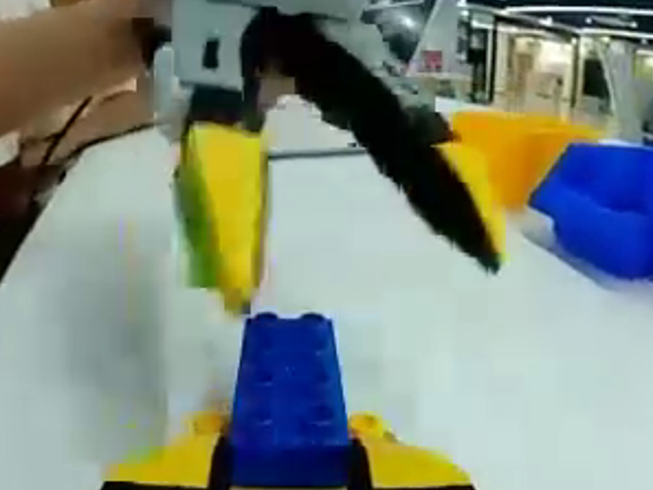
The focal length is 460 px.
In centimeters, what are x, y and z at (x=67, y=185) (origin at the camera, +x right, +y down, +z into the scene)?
(-27.9, -6.2, 44.2)

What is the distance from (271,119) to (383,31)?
0.246 meters

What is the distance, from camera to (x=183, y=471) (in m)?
0.086

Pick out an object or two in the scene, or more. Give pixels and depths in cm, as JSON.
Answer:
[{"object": "yellow block", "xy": [150, 460], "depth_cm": 8.8}, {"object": "white table", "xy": [607, 416], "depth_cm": 16.6}, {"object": "orange-yellow bin", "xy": [526, 152], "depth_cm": 39.5}, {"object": "blue block", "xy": [291, 398], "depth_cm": 12.1}]

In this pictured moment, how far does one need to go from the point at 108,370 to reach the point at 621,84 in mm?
1464

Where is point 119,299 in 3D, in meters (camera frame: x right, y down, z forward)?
(-0.116, 0.032, 0.243)

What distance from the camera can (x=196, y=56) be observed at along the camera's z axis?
0.451ft

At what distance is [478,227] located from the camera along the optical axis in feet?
0.495

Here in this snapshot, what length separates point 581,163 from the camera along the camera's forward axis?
13.59 inches

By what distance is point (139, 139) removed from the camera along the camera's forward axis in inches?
26.90

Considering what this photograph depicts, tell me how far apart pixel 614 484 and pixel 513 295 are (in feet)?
0.483

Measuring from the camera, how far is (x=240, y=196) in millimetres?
112

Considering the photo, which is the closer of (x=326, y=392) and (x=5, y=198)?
(x=326, y=392)

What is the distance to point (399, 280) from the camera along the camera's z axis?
0.282m

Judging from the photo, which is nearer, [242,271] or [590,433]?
[242,271]

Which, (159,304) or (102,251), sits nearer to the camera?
(159,304)

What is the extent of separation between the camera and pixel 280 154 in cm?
56.6

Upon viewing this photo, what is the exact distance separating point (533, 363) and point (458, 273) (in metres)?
0.098
